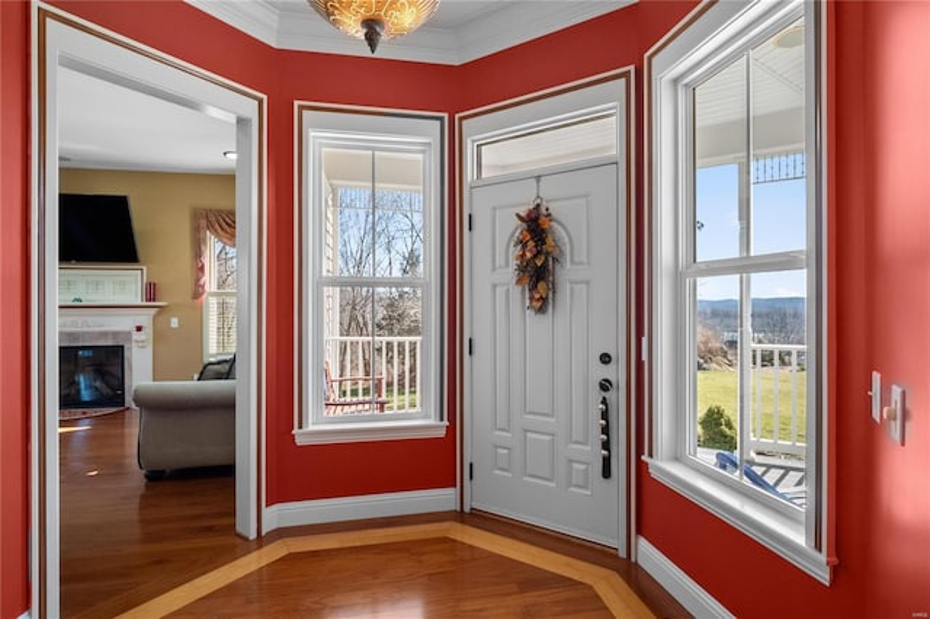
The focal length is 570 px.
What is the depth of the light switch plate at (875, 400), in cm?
140.2
